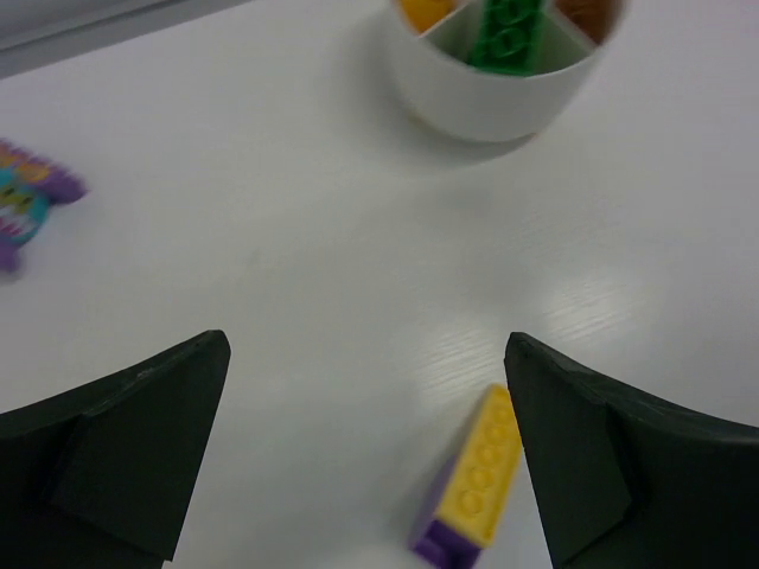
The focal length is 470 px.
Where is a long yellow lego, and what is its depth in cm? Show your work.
Position in the image: (470, 509)
Edge pixels: (460, 454), (513, 475)
Apparent span = √((513 - 460)² + (475 - 454)²) = 57 px
Actual span ≈ 3.3 cm
Depth = focal length · actual span / apparent span = 470 · 3.3 / 57 = 27.2 cm
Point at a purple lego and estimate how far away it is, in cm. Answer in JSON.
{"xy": [435, 542], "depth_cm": 24.7}
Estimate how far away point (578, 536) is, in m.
0.096
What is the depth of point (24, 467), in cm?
6.7
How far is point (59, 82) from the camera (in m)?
0.367
